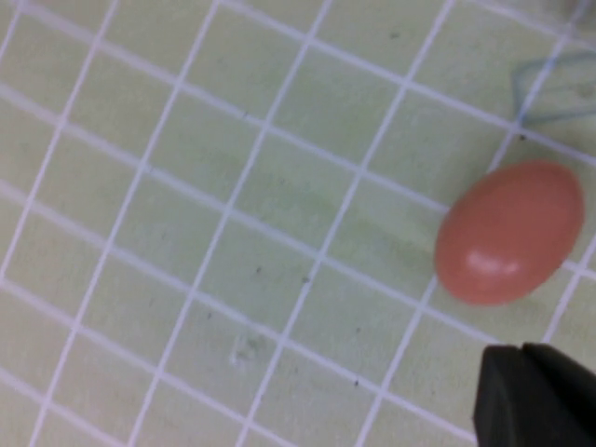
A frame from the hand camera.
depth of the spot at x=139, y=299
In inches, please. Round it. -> 11 in.
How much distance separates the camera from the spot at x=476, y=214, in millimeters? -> Approximately 209 mm.
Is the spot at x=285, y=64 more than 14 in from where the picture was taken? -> no
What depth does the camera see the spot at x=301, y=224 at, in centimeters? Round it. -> 26 cm, roughly.
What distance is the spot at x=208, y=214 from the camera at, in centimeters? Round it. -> It's about 27 cm away.
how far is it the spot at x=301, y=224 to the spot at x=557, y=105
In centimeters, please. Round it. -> ~12 cm
